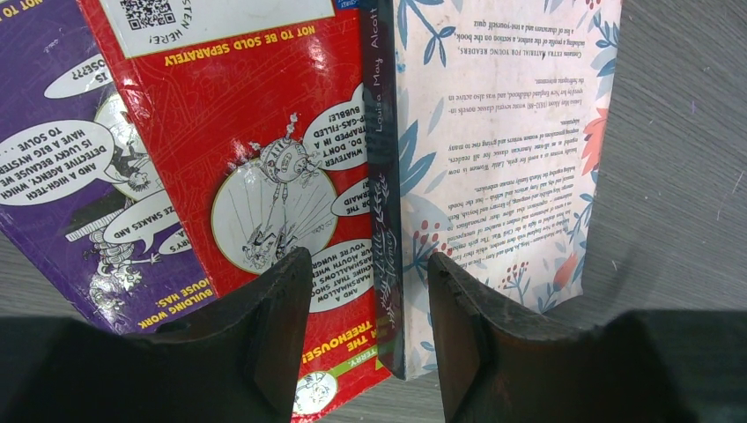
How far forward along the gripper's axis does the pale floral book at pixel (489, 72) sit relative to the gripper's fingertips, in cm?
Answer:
Approx. 5.2 cm
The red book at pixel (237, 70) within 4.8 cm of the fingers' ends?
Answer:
No
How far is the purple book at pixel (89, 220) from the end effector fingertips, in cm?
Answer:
Approx. 10.9 cm
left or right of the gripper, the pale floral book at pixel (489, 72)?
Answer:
Right
